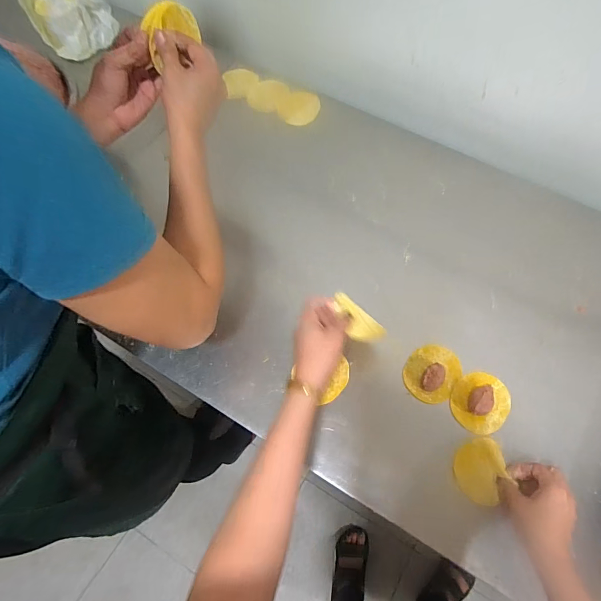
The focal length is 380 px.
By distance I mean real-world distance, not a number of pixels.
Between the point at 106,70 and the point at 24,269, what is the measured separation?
34.3 centimetres

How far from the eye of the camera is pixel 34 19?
83.5cm

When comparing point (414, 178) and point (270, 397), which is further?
point (414, 178)

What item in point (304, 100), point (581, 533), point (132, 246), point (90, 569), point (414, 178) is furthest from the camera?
point (90, 569)

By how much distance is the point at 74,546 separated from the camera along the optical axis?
1162 mm

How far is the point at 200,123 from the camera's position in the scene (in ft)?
1.600

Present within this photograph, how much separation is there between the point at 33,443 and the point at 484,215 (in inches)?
26.53

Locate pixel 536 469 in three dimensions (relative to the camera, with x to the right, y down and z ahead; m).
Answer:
(0.289, 0.207, 0.419)

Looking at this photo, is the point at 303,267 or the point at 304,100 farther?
the point at 304,100

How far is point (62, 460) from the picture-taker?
0.438 metres

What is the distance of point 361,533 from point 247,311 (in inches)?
34.33

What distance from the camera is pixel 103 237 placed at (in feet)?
1.003

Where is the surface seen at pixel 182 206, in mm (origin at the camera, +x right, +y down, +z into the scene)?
(-133, -107, 463)

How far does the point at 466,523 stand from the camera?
438mm

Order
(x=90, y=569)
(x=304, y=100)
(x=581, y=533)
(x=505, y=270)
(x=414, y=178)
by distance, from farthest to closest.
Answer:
1. (x=90, y=569)
2. (x=304, y=100)
3. (x=414, y=178)
4. (x=505, y=270)
5. (x=581, y=533)

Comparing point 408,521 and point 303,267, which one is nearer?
point 408,521

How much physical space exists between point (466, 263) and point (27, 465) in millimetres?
618

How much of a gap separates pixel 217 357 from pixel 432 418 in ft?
1.053

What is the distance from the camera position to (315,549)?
43.76 inches

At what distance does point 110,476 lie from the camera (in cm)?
52.2

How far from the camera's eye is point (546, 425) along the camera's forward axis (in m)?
0.486

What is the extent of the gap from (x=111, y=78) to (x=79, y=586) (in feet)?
4.440

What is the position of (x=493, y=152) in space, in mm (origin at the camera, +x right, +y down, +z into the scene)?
(354, -264, 669)
